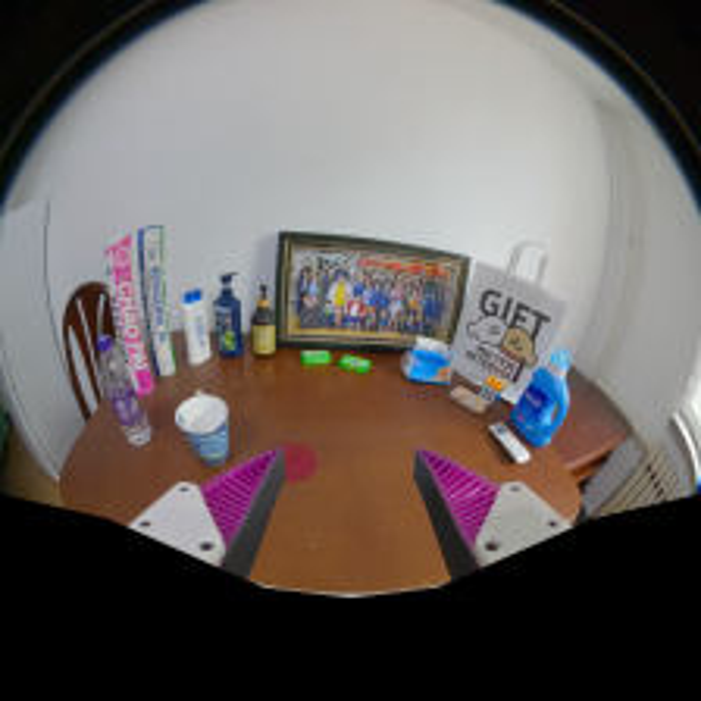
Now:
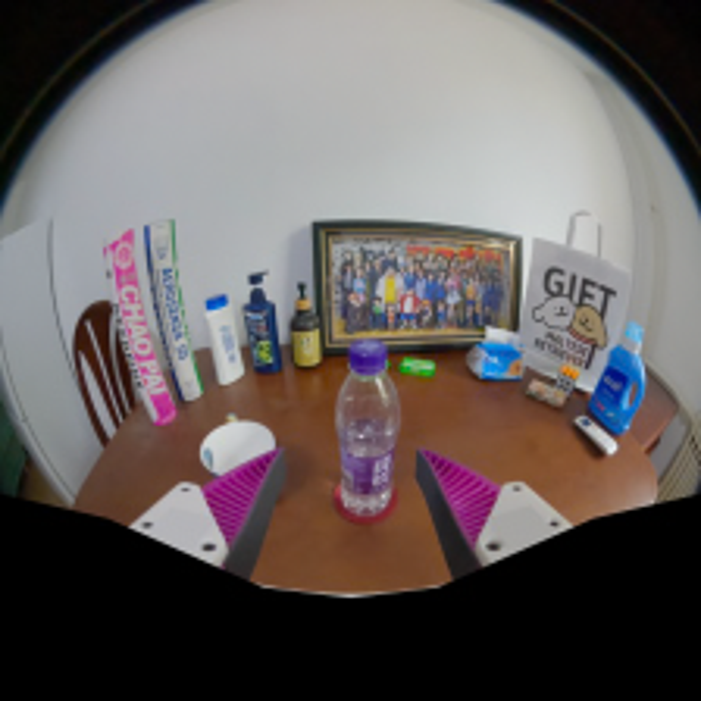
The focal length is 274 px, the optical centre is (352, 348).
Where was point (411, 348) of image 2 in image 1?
[353, 347]
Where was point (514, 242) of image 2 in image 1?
[462, 262]
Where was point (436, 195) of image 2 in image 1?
[394, 214]
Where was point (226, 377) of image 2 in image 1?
[196, 358]
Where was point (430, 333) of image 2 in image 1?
[372, 335]
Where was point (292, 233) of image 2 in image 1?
[261, 238]
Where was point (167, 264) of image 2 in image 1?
[155, 264]
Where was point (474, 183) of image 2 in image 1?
[432, 204]
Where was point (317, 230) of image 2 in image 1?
[282, 239]
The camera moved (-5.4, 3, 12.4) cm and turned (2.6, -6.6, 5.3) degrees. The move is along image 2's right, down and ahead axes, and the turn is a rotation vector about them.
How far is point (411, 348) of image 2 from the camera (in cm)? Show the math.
Same point in image 1: (353, 347)
Lens distortion: small
Corrected for the turn = (353, 347) rotated by (-2.6, 6.6, -5.3) degrees = (385, 358)
Disparity in x = 385 − 411 = -26 px
Pixels from centre = 385 − 352 = 33 px
Depth = (focal length × move right − pixels from centre × move ahead) ÷ disparity = (274 × (-5.4) − 33 × 12.4) ÷ (-26) = (-1479.6 − 409.2) ÷ (-26) = -1888.8 ÷ (-26) = 72.6 cm
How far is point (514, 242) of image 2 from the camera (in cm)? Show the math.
Same point in image 1: (462, 262)
Lens distortion: too large to triangulate
Depth ≈ 65.3 cm
